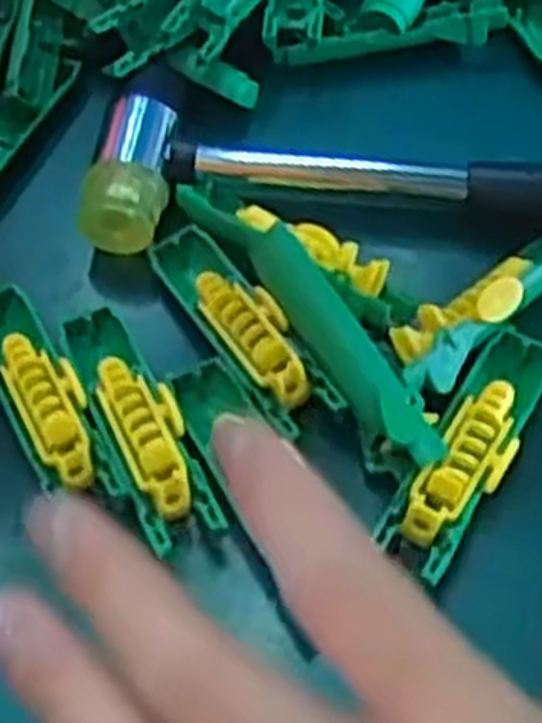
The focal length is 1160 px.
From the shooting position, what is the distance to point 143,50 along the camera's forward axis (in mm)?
363

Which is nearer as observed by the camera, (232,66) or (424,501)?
(424,501)

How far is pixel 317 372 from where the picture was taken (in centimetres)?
30.1

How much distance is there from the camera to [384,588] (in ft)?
0.642

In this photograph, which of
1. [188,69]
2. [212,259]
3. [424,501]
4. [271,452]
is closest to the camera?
[271,452]

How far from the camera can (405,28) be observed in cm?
37.6

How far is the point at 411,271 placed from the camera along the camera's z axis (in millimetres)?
347

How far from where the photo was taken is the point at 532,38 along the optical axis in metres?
0.384

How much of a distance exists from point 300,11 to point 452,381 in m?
0.144

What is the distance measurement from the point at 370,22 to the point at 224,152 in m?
0.076

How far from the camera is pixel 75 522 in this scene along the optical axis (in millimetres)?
218

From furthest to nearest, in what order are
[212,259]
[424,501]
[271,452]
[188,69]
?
[188,69], [212,259], [424,501], [271,452]

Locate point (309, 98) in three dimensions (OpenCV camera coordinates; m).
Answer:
(0.013, -0.087, 0.380)

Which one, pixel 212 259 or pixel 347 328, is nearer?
pixel 347 328

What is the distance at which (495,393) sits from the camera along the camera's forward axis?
0.298m

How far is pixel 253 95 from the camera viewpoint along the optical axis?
0.369 meters

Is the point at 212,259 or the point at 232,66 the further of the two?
the point at 232,66

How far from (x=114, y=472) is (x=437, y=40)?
0.616 ft

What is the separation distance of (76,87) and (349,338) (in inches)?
5.64

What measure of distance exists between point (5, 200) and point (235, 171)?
74 millimetres

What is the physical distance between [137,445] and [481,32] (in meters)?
0.189

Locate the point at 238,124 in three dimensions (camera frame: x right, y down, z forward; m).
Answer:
(-0.011, -0.077, 0.373)

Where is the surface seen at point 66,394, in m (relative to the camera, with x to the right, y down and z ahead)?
(-0.053, 0.009, 0.301)
